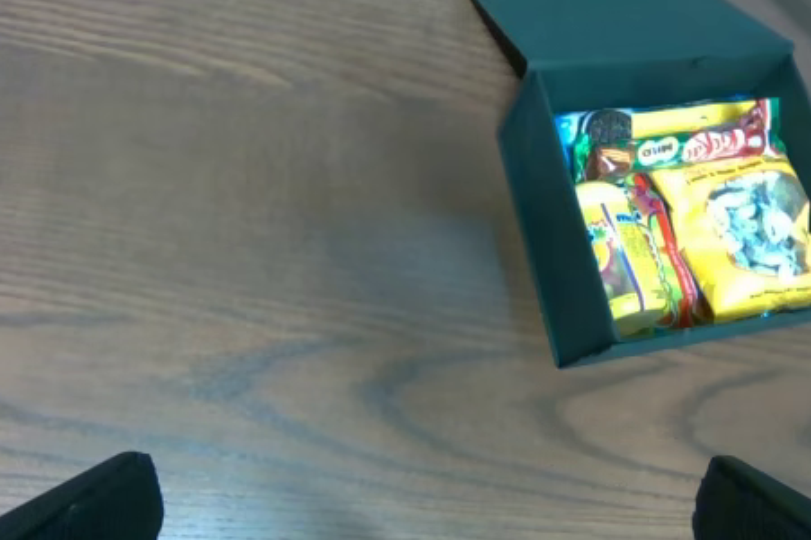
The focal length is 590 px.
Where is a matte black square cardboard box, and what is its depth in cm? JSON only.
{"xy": [617, 33], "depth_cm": 41.3}
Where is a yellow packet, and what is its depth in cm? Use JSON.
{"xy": [765, 267], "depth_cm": 36.7}
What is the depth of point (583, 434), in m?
0.381
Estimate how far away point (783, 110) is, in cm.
42.0
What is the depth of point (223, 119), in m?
0.412
